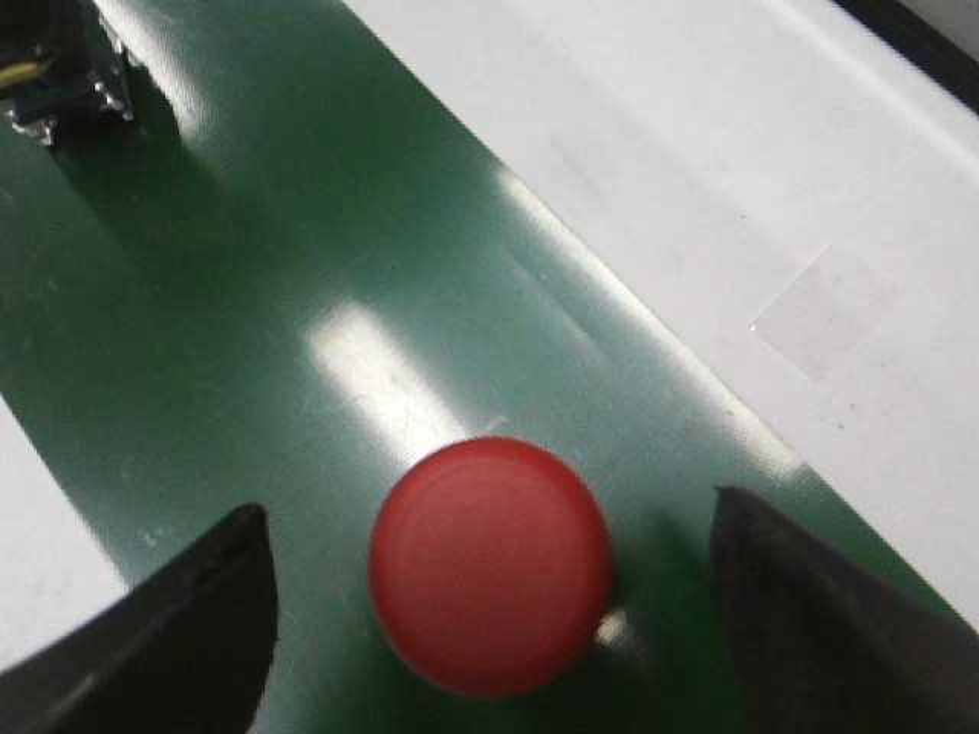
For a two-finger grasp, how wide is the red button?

I'd estimate 4.1 centimeters.

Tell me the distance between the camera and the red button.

Maybe 12.5 centimeters.

